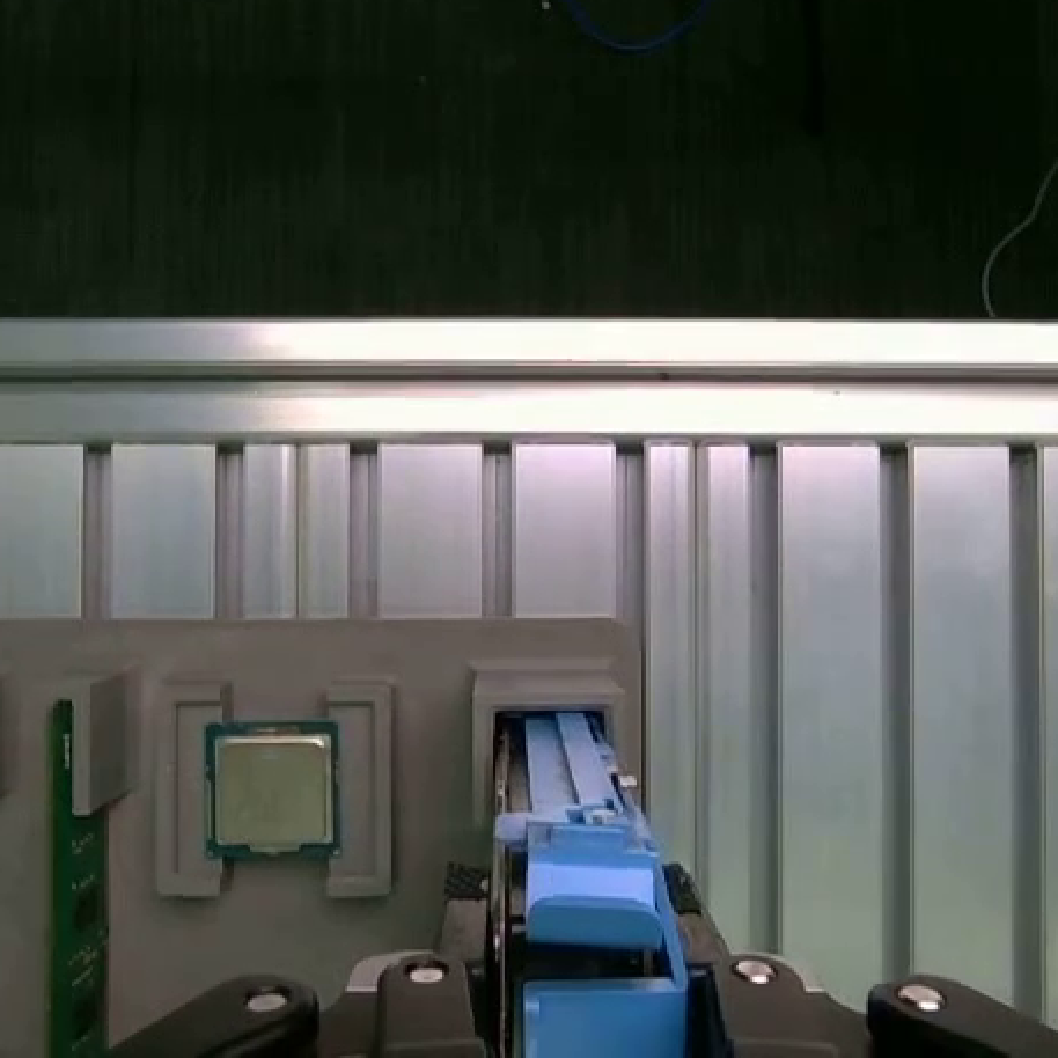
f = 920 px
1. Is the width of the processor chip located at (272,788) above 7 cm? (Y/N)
N.
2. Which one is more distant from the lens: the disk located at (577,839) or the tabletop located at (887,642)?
The tabletop.
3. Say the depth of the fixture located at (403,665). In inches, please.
About 10.3 in.
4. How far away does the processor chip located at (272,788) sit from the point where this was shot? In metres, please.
About 0.250 m.
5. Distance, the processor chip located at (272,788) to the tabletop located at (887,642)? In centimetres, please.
About 18.4 cm.
